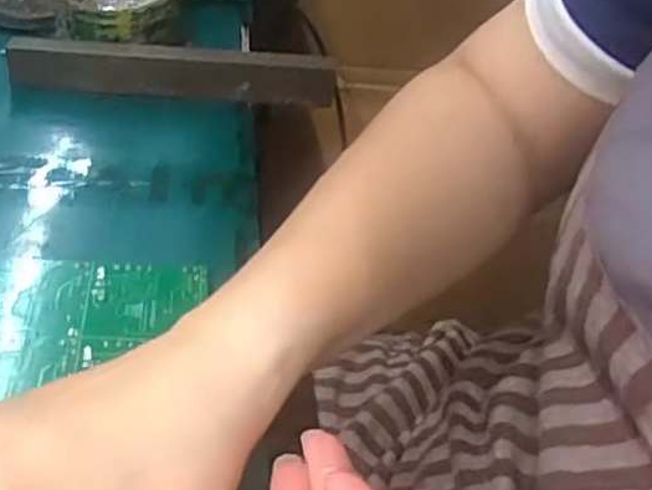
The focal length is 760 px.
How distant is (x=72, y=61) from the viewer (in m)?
0.463

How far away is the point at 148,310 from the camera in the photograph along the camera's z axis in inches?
13.35

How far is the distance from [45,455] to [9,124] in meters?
0.319

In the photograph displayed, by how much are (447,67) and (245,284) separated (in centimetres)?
16.7

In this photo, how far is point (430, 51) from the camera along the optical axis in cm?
130.2

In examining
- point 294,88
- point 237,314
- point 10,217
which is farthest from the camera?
point 294,88

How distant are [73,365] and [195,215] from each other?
0.119 m

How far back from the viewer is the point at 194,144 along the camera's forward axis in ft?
1.507

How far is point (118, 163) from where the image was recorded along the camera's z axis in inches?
17.00

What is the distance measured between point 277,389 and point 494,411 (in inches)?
6.02

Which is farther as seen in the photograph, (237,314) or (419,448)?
(419,448)

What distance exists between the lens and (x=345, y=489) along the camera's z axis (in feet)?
0.685

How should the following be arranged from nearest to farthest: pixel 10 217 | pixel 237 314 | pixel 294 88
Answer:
pixel 237 314 → pixel 10 217 → pixel 294 88

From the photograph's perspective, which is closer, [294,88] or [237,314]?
[237,314]

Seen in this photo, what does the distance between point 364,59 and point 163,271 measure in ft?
3.216

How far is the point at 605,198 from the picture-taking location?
24.4 centimetres

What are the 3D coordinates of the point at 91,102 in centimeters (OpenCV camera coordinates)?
(-15.5, -9.4, 47.8)

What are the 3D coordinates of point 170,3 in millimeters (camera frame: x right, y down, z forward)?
(-108, -170, 508)

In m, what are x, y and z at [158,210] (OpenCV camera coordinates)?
(-0.090, -0.018, 0.400)

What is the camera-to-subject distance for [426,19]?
4.116 ft

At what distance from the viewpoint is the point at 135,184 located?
1.373ft

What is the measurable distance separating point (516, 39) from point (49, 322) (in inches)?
9.66
